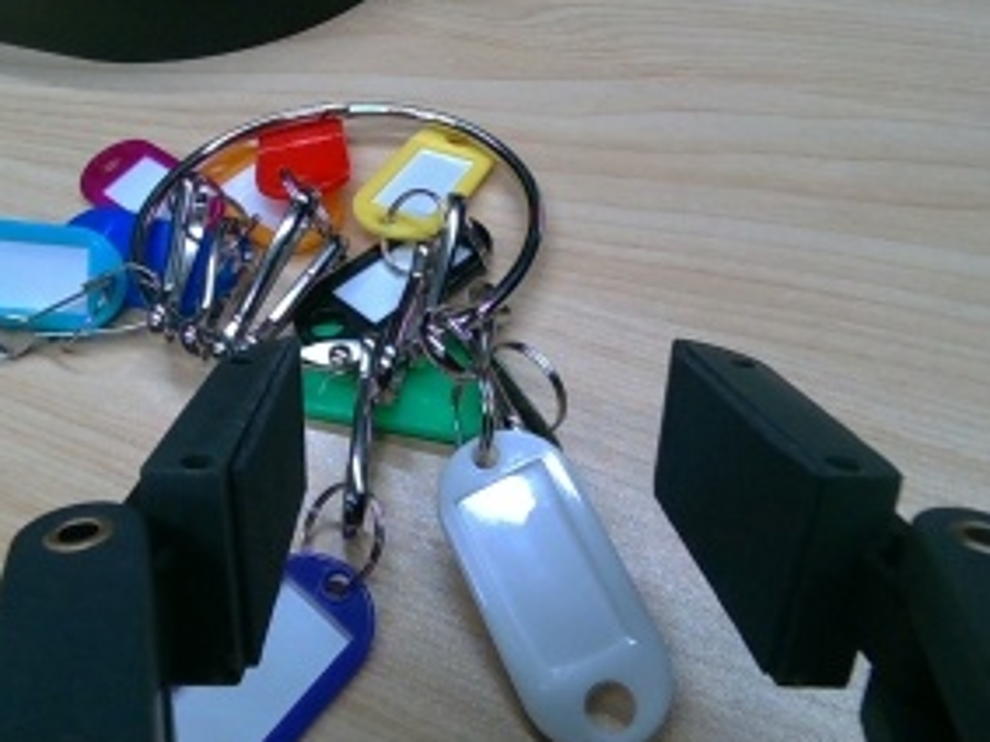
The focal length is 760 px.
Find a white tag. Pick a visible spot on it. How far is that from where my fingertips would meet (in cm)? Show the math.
Where the fingertips would meet: at (482, 415), depth ≈ 11.2 cm
White tag: at (568, 624), depth ≈ 10.9 cm
Forward = object depth - fingertip depth = 10.9 - 11.2 = -0.3 cm
Right of the fingertips ≈ 1.2 cm
Down from the fingertips ≈ 3.0 cm
Total distance = √(forward² + right² + down²) = √((-0.3)² + 1.2² + 3.0²) = 3.2 cm
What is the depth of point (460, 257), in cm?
15.6
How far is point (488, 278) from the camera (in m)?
0.161
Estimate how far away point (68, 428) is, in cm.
14.7
